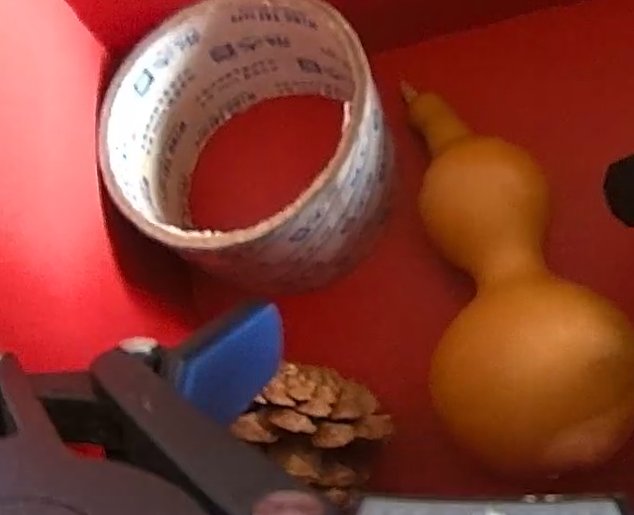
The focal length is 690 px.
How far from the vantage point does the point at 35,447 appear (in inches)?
3.00

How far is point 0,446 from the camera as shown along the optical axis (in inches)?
2.97

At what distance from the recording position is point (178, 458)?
79mm

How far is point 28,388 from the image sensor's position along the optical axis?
9.2cm

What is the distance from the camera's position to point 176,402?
0.091 m

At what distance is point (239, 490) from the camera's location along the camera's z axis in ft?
0.238
